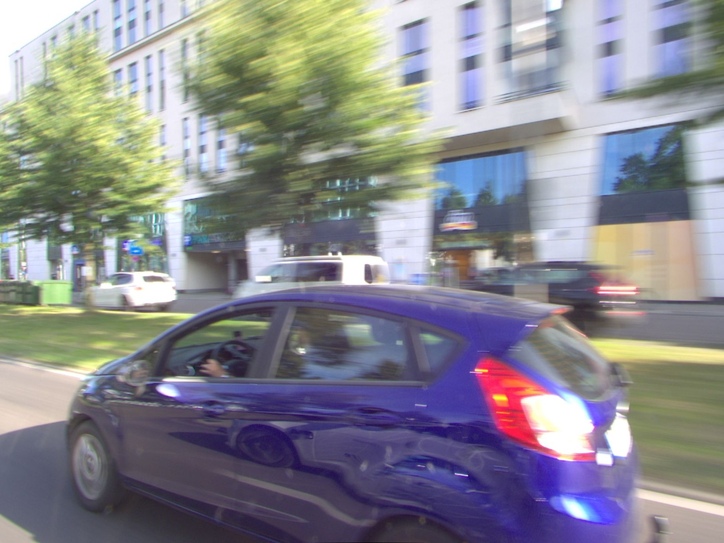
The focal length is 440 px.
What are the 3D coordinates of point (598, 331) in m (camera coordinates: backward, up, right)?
(-8.72, -1.15, 4.68)

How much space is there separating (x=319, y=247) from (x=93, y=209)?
601 inches

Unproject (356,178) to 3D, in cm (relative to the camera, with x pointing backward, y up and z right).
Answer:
(-955, 191, -12)

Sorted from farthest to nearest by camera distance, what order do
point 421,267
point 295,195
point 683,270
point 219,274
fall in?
point 219,274
point 421,267
point 683,270
point 295,195

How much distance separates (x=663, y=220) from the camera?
17.7 meters

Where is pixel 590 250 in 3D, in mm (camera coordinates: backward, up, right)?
(-19094, 881, 9861)

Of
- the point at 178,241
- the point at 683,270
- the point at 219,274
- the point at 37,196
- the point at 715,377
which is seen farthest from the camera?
the point at 219,274

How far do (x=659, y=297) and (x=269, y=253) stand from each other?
21548mm

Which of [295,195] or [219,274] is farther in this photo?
[219,274]

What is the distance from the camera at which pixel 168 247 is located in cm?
3568

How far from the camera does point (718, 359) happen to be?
6.72m

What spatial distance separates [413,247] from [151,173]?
12.9 m

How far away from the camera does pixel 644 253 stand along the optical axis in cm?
1805

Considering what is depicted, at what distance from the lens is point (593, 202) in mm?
18944

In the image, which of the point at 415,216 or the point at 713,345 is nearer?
the point at 713,345

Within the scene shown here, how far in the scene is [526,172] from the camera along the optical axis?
850cm

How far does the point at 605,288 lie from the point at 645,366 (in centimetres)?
271

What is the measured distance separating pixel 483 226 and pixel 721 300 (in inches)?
382

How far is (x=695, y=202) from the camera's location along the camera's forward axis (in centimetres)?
1713

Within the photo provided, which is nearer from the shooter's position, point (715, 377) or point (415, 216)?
point (715, 377)

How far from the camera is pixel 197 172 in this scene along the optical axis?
10.3 m

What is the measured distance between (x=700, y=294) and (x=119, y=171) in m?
21.5

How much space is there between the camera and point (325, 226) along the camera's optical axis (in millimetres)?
26973
